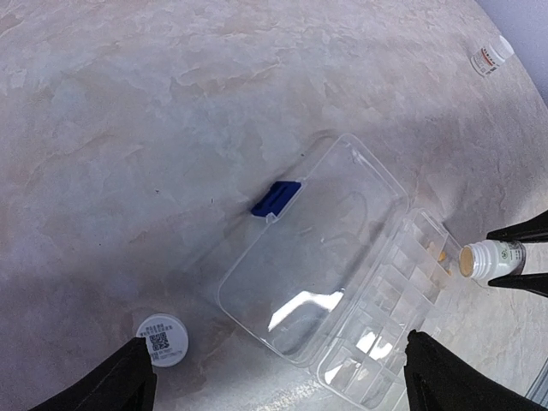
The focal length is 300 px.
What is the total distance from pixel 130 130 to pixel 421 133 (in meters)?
0.221

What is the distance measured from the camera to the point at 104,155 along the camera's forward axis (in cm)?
15.1

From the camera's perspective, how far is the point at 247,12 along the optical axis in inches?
8.39

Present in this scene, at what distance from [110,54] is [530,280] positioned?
0.319 meters

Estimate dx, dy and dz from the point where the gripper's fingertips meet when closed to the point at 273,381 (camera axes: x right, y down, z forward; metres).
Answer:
(-0.002, 0.044, 0.051)

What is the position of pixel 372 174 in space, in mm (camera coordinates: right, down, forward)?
(68, -22, 201)

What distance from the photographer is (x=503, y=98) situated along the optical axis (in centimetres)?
32.0

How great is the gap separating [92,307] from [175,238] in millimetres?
59

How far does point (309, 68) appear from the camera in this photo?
0.697 feet

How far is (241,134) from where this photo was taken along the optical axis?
0.180m

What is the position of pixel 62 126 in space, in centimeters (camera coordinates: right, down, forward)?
(-12.8, -4.8, 14.7)

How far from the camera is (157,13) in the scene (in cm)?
18.8

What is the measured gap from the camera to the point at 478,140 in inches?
10.25

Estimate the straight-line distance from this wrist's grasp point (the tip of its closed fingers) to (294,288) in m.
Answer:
0.070

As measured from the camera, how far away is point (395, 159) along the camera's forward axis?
0.695 ft

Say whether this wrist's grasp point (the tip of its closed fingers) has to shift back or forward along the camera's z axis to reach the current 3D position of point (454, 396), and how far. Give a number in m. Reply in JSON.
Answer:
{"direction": "back", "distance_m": 0.034}

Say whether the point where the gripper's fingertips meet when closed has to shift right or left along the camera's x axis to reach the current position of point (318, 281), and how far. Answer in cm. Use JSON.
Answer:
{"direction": "right", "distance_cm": 2.3}

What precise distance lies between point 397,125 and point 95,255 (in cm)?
22.8

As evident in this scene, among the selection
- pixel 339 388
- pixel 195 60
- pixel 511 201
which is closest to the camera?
pixel 339 388

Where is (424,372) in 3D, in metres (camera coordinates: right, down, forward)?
(0.048, 0.053, 0.079)

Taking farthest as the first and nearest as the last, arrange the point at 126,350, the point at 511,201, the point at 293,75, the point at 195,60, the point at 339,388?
the point at 511,201 > the point at 293,75 > the point at 195,60 > the point at 339,388 > the point at 126,350

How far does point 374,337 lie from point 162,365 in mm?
124

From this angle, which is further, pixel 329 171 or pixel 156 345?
pixel 329 171

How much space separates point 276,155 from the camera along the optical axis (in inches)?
7.19

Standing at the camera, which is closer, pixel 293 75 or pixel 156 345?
pixel 156 345

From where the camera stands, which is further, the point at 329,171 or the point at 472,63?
the point at 472,63

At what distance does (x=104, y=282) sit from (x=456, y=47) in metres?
0.448
